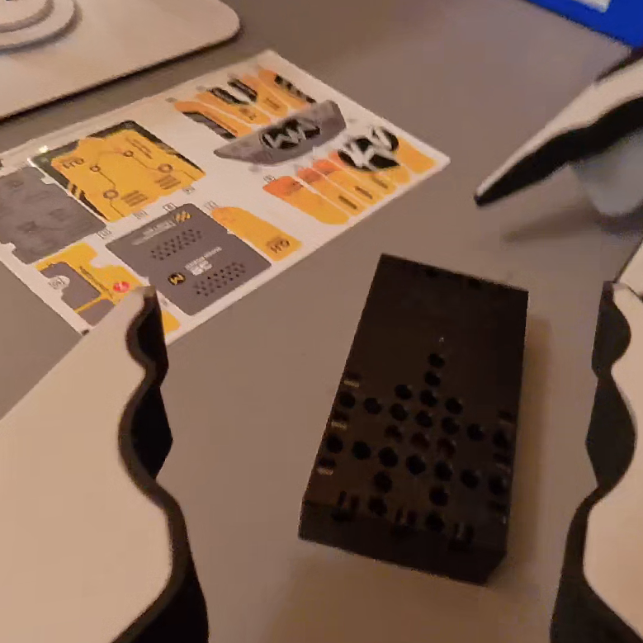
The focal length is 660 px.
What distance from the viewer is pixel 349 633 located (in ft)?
0.584

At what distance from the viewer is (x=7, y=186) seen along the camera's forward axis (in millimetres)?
288

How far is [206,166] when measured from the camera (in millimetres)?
310

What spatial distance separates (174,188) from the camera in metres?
0.298

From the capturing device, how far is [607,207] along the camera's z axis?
0.282 meters

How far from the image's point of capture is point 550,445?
22.3 centimetres
